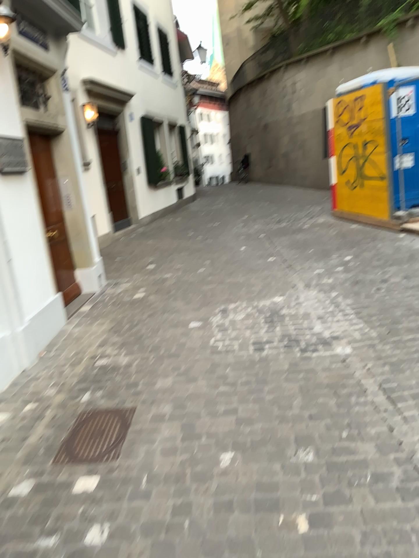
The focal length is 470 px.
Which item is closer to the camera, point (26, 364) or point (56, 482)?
point (56, 482)

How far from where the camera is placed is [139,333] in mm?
4102

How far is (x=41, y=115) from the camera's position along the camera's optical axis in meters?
4.66

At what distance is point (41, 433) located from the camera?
2.72 m

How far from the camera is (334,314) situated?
418cm

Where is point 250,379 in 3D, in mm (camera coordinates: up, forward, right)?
(-681, 3107, 271)

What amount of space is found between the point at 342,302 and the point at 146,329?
1.87 meters

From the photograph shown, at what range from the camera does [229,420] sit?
8.71 ft

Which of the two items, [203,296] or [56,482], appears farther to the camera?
[203,296]

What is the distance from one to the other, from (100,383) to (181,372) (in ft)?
1.86

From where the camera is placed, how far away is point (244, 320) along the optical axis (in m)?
4.21

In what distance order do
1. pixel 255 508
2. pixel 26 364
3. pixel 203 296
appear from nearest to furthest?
pixel 255 508, pixel 26 364, pixel 203 296

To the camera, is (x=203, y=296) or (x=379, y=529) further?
(x=203, y=296)

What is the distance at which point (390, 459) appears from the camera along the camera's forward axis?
2217 mm

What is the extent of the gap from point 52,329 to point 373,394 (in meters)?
2.82

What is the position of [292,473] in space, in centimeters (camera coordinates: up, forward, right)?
(-92, 218, 38)

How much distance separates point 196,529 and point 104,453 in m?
0.77

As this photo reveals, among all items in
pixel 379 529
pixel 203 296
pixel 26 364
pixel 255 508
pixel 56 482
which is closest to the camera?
pixel 379 529

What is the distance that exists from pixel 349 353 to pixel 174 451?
156cm

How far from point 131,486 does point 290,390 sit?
1170 millimetres

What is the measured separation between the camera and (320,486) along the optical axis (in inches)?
81.9

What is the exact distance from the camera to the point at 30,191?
3.96 m

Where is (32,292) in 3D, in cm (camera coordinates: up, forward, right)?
(-12, 393, -150)
